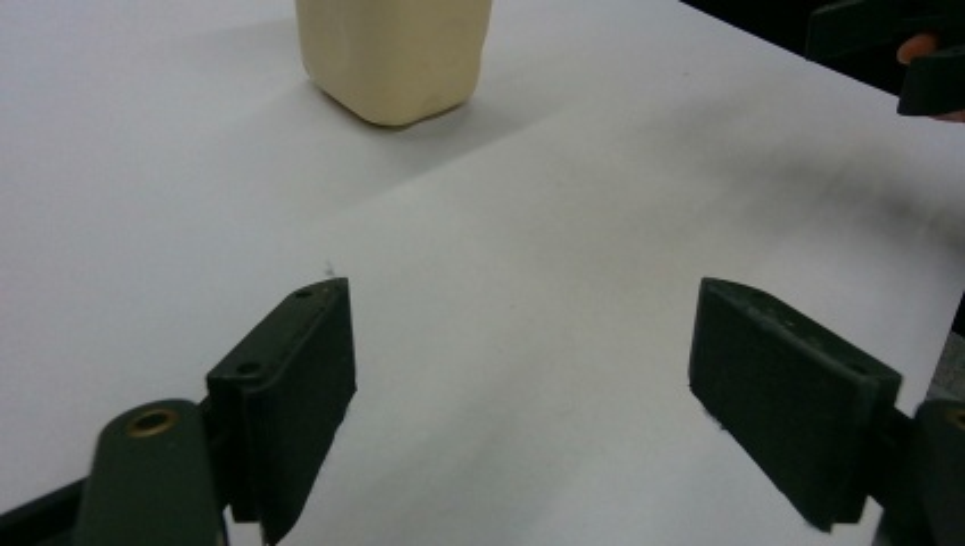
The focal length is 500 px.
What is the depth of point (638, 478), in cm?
16.8
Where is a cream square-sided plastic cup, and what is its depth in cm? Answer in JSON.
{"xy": [390, 51], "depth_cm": 23.5}
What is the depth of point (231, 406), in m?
0.066
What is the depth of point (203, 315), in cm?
18.1
